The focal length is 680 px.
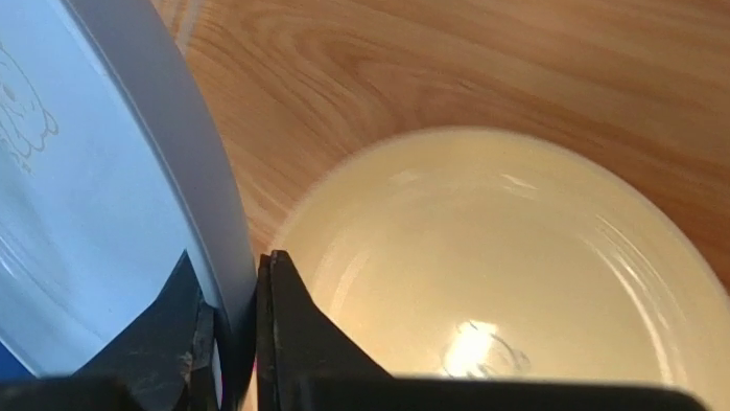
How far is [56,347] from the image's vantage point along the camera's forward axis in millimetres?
201

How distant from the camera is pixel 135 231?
15.7cm

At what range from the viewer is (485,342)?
0.289 m

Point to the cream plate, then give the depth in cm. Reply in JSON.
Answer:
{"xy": [557, 267], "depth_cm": 27.8}

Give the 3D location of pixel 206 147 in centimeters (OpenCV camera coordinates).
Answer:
(-2.4, -0.9, 10.0)

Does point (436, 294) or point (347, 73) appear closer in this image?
point (436, 294)

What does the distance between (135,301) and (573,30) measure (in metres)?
0.197

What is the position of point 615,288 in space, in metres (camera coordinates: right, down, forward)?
(0.090, 0.030, 0.268)

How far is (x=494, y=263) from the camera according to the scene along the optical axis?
28.9cm

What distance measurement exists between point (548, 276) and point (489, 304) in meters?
0.026

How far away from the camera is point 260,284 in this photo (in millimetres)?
119

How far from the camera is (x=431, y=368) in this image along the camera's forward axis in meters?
0.299

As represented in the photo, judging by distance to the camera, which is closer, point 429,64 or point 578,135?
point 578,135

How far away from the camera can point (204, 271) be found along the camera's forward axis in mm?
101

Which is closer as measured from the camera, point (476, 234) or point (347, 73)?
point (476, 234)

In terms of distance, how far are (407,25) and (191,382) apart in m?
0.259

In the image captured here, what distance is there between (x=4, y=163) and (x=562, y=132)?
205 mm

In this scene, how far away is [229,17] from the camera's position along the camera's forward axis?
367mm
